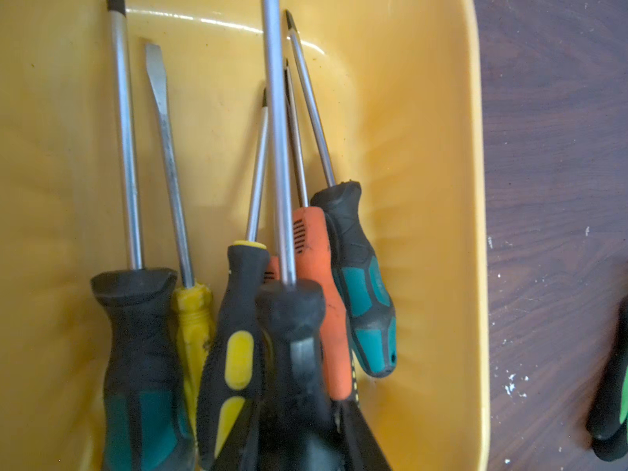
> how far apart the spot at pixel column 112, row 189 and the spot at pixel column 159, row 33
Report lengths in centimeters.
6.6 centimeters
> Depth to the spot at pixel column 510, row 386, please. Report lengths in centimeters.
24.4 centimeters
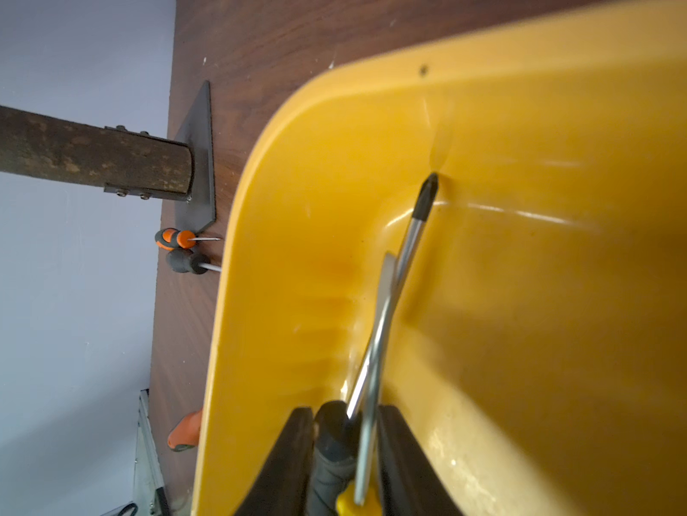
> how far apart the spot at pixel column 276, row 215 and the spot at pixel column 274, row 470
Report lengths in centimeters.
6.9 centimeters
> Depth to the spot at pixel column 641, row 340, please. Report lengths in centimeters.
7.6 centimeters
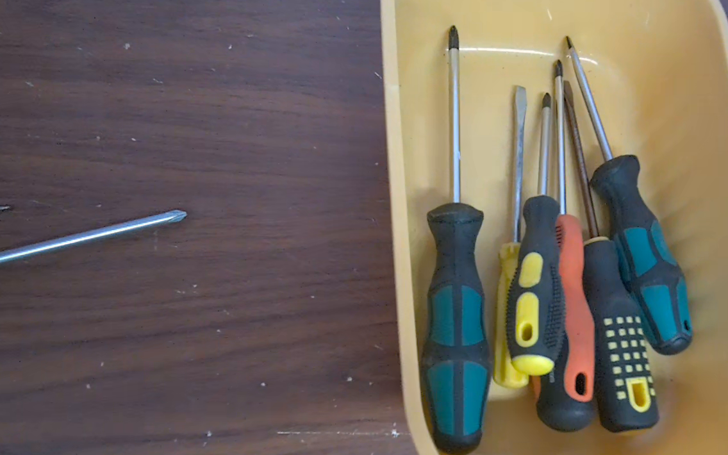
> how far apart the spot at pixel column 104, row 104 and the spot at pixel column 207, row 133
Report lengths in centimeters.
4.8 centimeters
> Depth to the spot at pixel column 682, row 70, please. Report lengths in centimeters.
21.9 centimeters
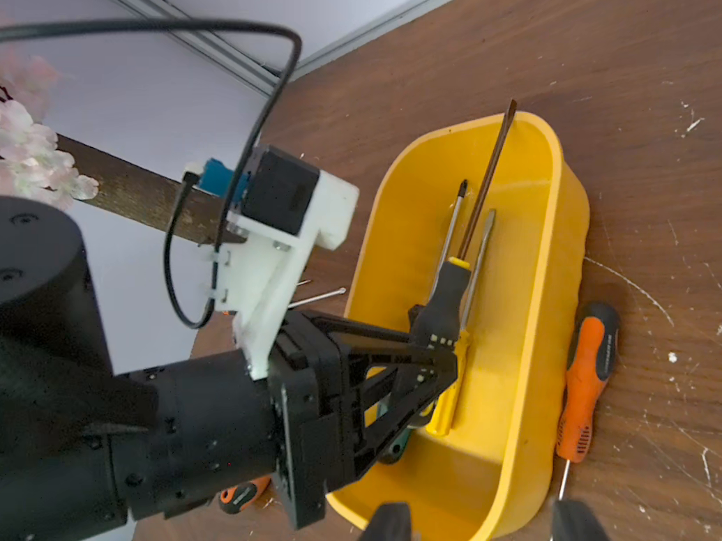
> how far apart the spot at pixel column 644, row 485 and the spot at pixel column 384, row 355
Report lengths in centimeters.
15.1 centimeters
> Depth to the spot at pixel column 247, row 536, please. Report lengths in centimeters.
50.0 centimeters
